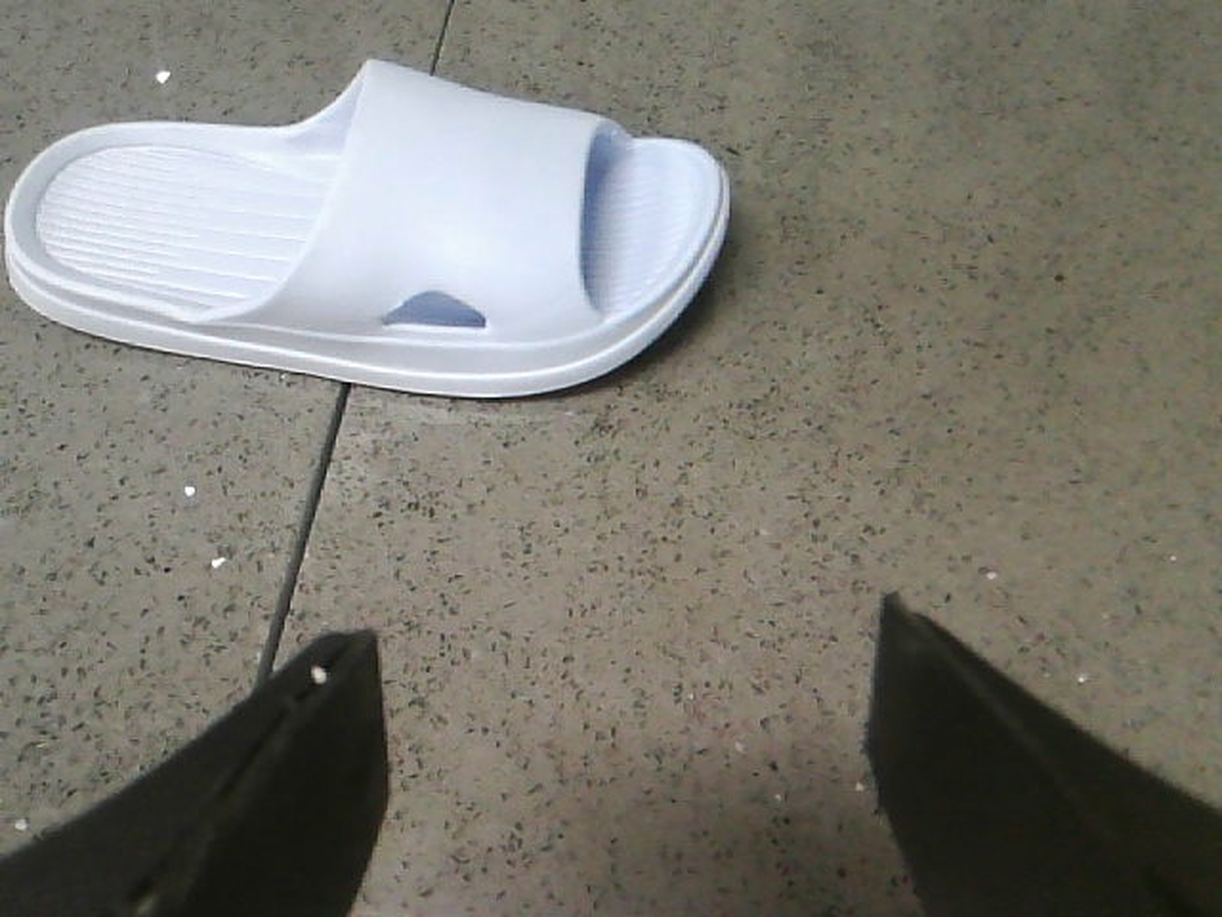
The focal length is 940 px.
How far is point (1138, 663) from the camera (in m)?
0.26
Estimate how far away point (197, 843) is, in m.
0.07
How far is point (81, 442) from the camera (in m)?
0.30
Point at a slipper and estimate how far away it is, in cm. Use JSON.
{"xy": [434, 237], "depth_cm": 27.9}
